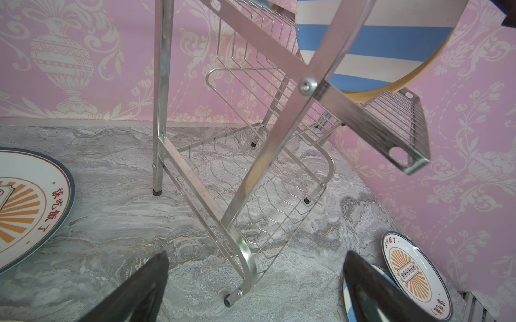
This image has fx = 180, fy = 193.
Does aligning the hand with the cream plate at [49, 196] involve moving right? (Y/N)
N.

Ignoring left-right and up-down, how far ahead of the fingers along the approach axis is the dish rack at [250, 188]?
7.5 cm.

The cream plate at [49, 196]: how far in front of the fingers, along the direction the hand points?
16.5 cm.

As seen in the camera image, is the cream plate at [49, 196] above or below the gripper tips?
Above.

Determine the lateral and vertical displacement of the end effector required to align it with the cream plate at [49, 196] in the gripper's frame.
32.4 cm left; 8.9 cm down.

